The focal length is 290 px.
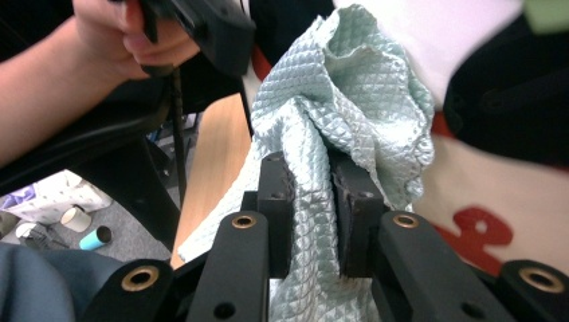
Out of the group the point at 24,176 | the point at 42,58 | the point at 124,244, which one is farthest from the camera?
the point at 124,244

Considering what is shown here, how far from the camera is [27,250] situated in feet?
0.86

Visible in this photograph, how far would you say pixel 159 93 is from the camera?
295mm

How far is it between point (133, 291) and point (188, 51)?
0.597ft

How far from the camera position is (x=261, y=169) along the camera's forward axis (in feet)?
0.29

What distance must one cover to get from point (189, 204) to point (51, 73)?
0.548 feet

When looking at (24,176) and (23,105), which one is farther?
(24,176)

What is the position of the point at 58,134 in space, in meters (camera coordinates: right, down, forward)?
(-0.228, -0.026, 0.293)

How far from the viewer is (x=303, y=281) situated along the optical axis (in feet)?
0.25

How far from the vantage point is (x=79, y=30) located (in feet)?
0.67

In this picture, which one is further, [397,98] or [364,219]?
[397,98]

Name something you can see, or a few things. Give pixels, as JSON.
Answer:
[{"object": "pale-green cloth", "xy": [349, 101]}]

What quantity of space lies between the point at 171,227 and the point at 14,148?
20.5cm

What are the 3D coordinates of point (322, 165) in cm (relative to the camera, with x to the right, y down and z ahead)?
(1.2, 0.1, 8.7)

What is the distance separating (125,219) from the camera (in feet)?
4.26

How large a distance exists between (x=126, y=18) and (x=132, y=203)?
28.5 cm

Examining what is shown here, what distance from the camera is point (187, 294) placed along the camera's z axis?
0.211ft

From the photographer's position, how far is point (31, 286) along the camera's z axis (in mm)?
237
